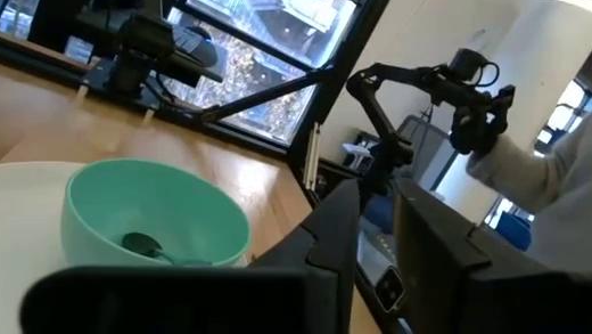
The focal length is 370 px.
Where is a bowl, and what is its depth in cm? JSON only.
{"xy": [129, 195], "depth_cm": 33.7}
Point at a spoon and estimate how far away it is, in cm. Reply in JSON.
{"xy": [139, 243], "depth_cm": 32.2}
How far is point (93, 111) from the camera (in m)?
0.587
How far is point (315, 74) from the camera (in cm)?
79.5
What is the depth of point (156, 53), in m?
0.654
